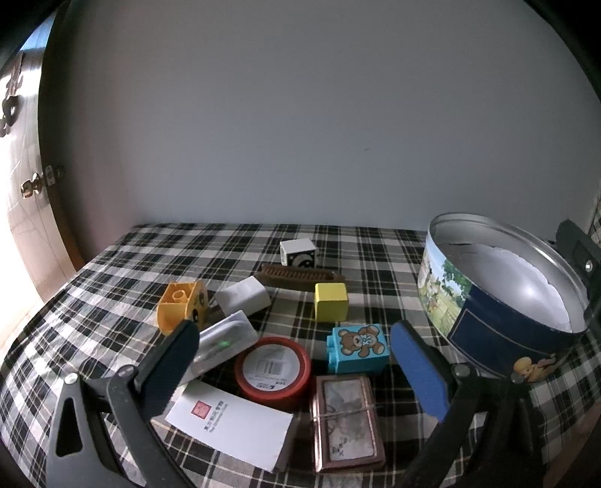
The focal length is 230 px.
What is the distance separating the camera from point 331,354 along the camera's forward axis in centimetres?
15.2

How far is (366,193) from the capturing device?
358 mm

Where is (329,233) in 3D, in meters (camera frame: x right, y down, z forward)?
(0.058, -0.037, 0.368)

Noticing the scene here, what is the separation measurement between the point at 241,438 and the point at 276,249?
0.261 meters

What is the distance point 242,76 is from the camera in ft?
0.927

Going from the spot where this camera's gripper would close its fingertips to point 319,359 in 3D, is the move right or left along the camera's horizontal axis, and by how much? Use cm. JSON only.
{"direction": "right", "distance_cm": 2.1}

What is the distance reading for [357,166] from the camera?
337 millimetres

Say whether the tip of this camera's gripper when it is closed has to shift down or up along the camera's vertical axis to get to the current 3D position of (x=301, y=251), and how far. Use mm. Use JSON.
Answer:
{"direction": "up", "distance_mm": 41}

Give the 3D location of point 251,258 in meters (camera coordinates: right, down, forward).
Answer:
(-0.058, 0.003, 0.312)

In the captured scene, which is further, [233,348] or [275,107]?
[275,107]

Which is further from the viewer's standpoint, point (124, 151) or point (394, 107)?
point (124, 151)

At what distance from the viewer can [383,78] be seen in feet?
0.819

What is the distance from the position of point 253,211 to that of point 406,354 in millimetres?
368

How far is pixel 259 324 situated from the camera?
20.8 cm

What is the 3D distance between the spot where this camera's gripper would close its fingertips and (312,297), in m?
0.113

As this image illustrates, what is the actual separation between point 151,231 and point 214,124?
25.4 cm

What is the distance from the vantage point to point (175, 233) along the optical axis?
1.328 ft

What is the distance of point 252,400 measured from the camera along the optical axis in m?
0.126

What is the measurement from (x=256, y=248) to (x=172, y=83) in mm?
358

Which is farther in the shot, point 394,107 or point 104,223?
point 104,223

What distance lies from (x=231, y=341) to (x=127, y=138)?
1.663ft

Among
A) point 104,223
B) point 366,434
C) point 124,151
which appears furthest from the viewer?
point 104,223

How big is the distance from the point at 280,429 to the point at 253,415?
0.73 inches

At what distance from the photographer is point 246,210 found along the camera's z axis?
0.411 meters

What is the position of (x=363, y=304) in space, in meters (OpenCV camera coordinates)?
(0.072, 0.049, 0.227)

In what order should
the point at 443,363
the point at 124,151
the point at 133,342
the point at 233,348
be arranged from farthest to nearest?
the point at 124,151 → the point at 133,342 → the point at 233,348 → the point at 443,363

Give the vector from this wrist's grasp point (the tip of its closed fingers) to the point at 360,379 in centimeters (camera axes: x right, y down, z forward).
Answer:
(4.6, 5.0, 0.7)
